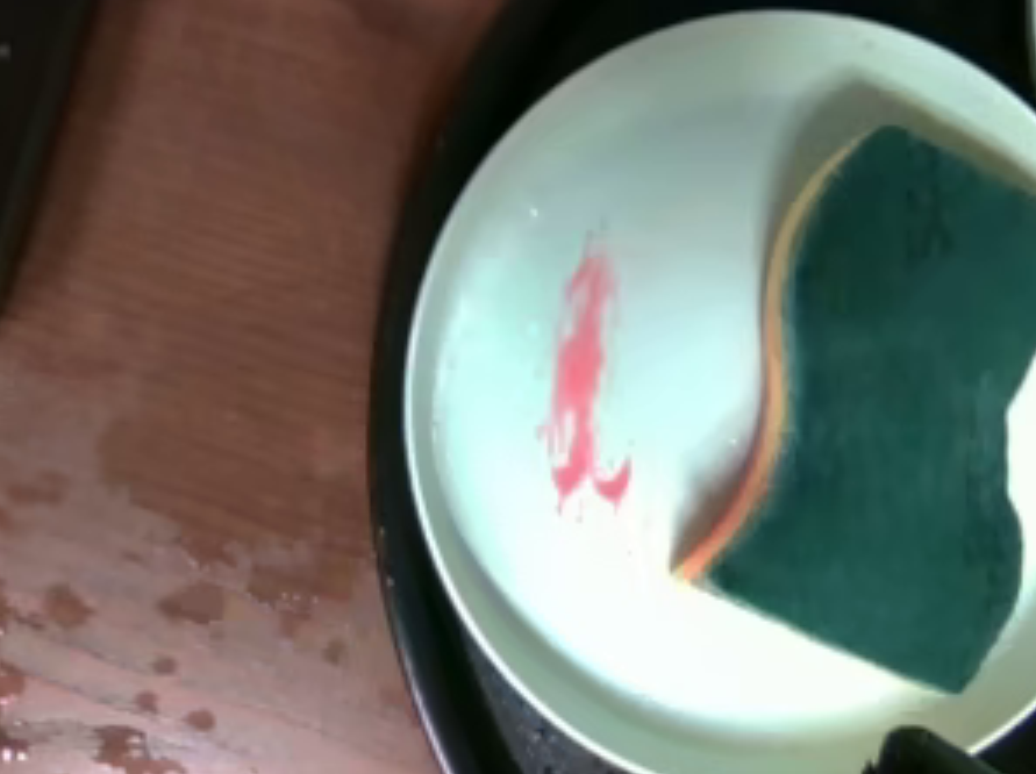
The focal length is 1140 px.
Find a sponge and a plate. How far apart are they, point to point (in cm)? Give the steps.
Sponge: pixel (936, 266), depth ≈ 25.4 cm
Plate: pixel (587, 319), depth ≈ 27.6 cm
Difference across the image ≈ 7.6 cm
Depth difference = 27.6 − 25.4 = 2.2 cm
Total distance = √(difference across the image² + depth difference²) = √(7.6² + 2.2²) = 7.9 cm
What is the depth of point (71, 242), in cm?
27.2
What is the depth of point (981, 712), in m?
0.271
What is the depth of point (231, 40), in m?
0.276
